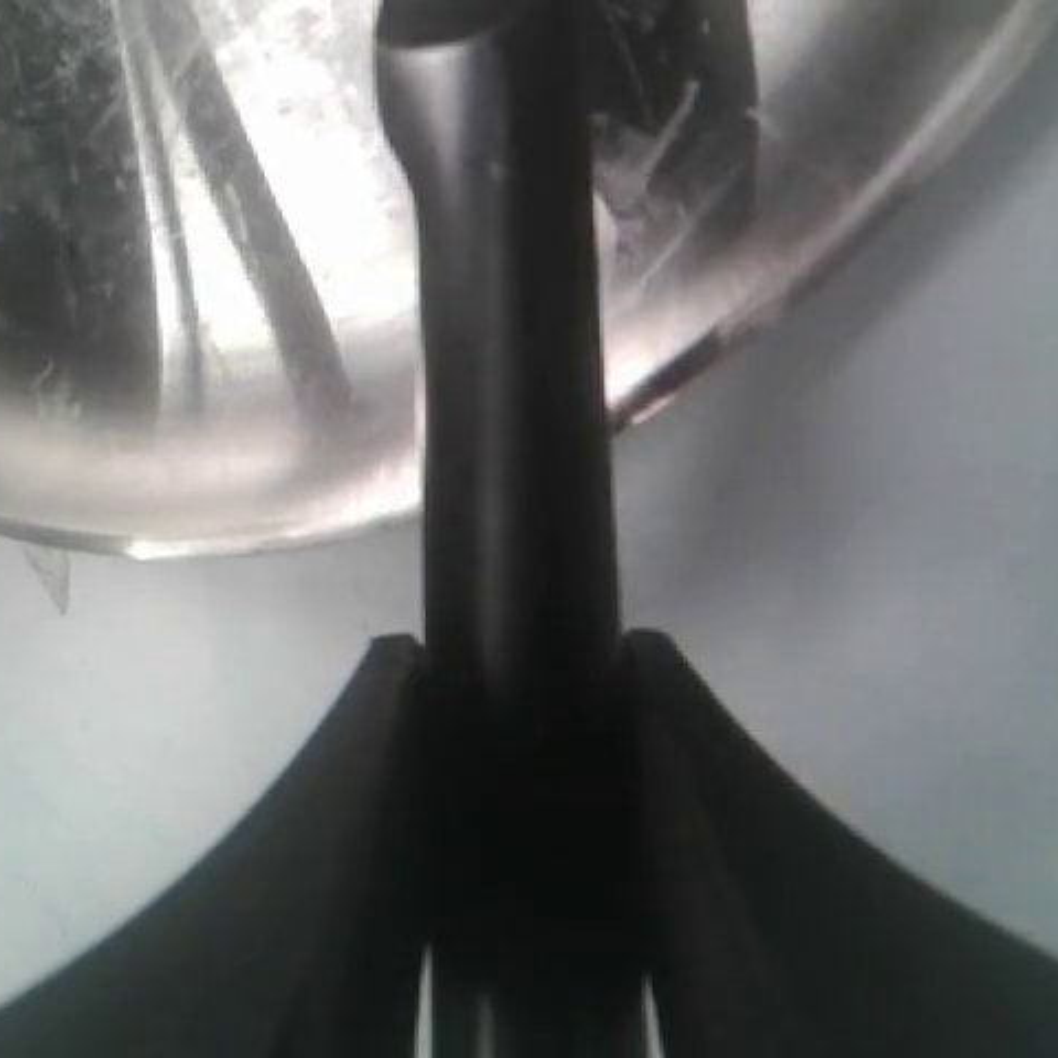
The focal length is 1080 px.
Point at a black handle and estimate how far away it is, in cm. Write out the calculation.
Location: (477, 76)
Opposite edges: (425, 367), (601, 351)
Span in pixels = √((601 − 425)² + (367 − 351)²) = 177 px
Physical span ≈ 1.7 cm
Depth = focal length × physical span / span in pixels = 1080 × 1.7 / 177 = 10.4 cm
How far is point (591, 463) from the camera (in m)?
0.102
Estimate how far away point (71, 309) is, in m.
0.153
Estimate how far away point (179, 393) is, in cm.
15.0
